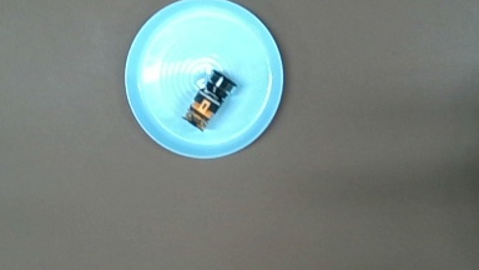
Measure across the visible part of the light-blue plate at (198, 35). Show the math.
True size ≈ 18.4 cm
Opposite edges: (125, 78), (282, 78)
Size in the image = 282 − 125 = 157 px
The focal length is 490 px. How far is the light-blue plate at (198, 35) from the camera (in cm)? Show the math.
Distance from the camera = focal length × true size ÷ size in the image = 490 × 18.4 ÷ 157 = 57.4 cm
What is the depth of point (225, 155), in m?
0.587
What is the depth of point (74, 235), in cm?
61.3
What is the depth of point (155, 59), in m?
0.574
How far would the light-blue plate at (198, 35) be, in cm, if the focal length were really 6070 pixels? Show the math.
Distance from the camera = focal length × true size ÷ size in the image = 6070 × 18.4 ÷ 157 = 711.4 cm
